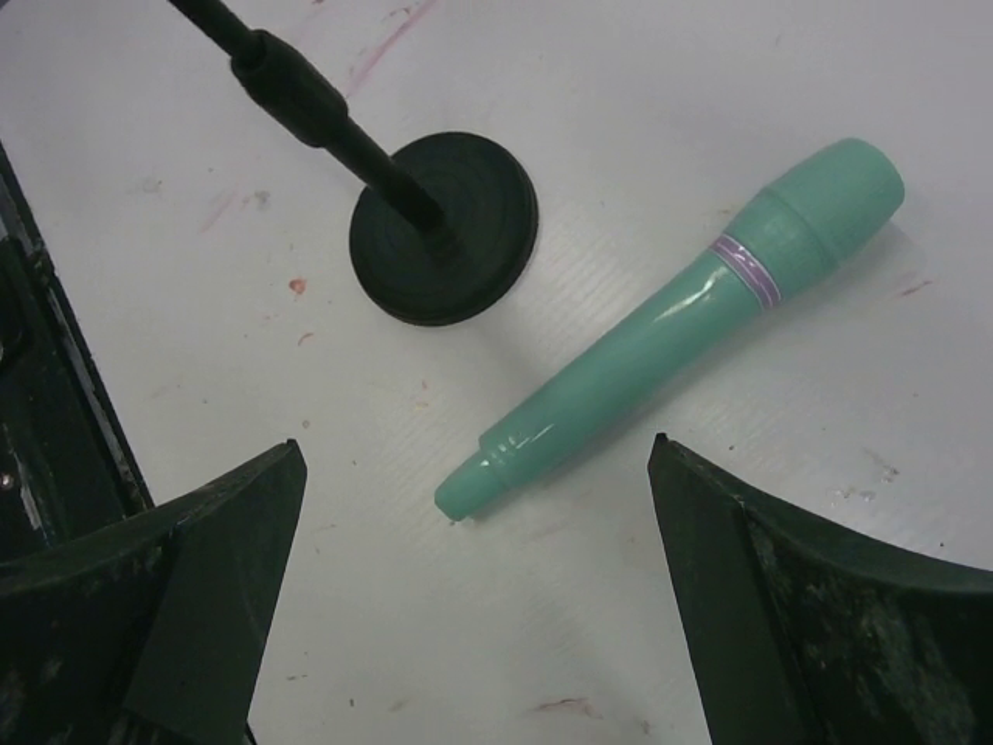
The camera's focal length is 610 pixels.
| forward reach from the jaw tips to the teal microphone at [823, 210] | 4.6 inches |
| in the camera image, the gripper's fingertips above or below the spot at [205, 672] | Above |
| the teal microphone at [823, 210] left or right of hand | Right |
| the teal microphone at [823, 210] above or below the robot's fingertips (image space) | Above |
